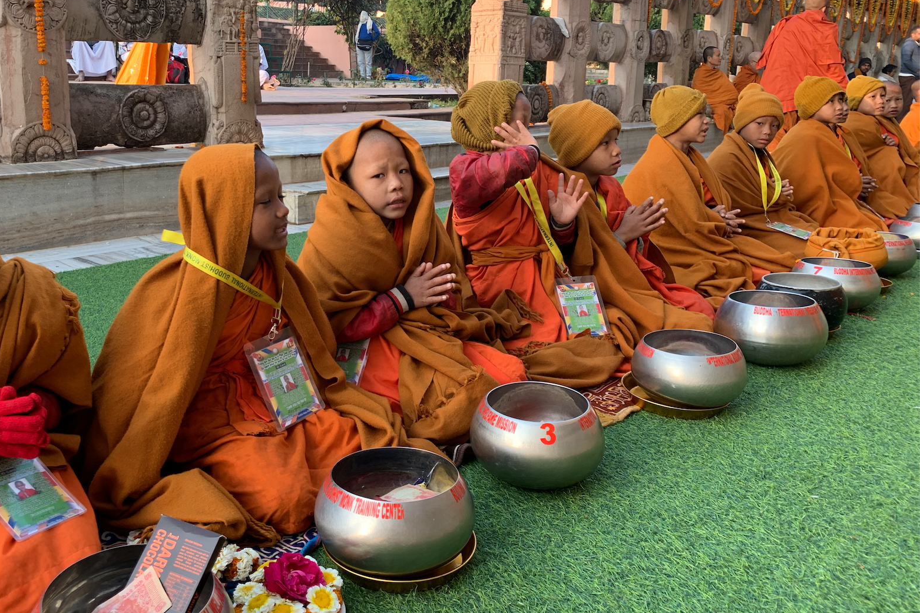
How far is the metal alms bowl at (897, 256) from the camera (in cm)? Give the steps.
Opposite edges: (893, 232), (893, 276)
Real size ≈ 27.0 cm
Size in the image = 276 - 232 = 44 px
Focal length ≈ 760 px
Depth = focal length · real size / size in the image = 760 · 27.0 / 44 = 466.4 cm
